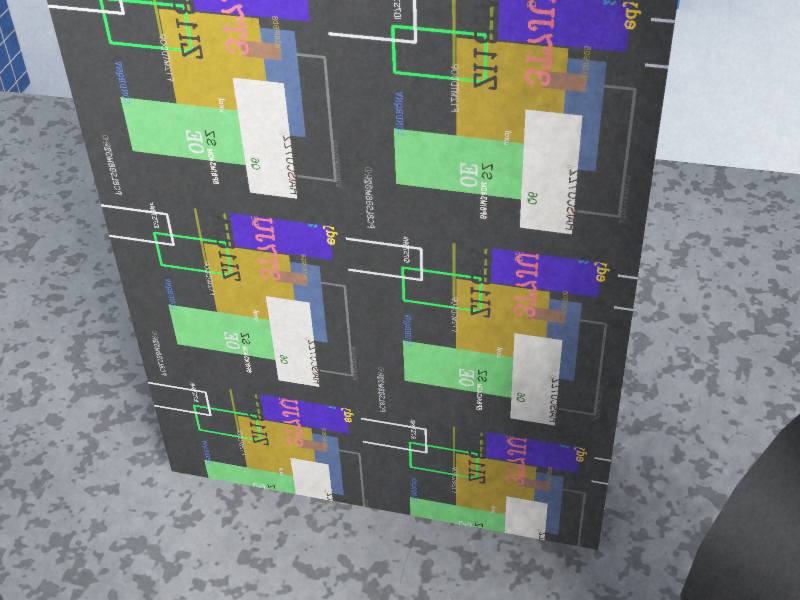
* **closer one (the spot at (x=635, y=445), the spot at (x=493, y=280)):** The spot at (x=493, y=280).
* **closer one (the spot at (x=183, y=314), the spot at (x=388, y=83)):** The spot at (x=388, y=83).
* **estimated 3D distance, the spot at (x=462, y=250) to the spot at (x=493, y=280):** 0.016 m.
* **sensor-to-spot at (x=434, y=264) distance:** 0.396 m.
